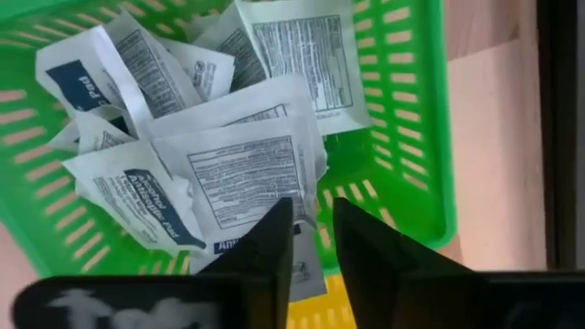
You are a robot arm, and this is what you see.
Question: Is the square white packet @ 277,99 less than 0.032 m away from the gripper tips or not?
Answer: no

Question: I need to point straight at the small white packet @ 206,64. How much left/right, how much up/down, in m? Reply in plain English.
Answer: Slide 0.037 m left and 0.053 m up.

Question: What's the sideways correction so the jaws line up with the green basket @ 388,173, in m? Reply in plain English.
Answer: 0.035 m right or so.

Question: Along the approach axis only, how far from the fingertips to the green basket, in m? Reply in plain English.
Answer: The green basket is 0.033 m ahead.

